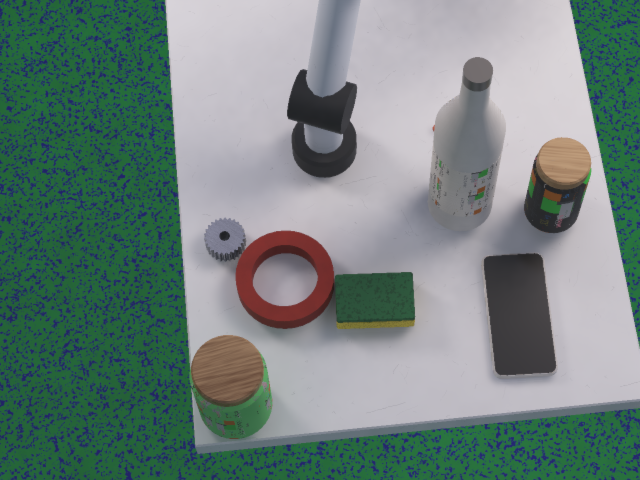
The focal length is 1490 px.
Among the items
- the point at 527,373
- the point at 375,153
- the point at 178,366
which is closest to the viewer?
the point at 527,373

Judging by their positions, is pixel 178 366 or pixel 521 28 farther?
pixel 178 366

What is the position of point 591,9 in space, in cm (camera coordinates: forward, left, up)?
(294.3, -53.7, 45.6)

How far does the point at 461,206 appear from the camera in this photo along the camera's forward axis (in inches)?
66.16

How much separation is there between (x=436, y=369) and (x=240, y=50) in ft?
1.575

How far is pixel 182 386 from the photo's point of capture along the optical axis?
2639 millimetres

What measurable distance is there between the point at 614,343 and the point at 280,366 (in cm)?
37.8

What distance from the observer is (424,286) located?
67.44 inches

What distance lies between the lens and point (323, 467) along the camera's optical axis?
101.23 inches

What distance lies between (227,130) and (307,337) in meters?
0.286

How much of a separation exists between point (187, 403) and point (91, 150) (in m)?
0.546

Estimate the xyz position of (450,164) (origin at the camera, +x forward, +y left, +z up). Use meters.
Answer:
(1.600, -0.140, 0.081)

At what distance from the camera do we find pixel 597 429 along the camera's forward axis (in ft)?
8.488

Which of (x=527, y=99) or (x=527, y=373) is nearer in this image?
(x=527, y=373)

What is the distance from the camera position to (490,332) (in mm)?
1679

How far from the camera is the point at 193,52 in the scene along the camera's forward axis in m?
1.851

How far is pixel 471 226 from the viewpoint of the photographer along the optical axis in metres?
1.733
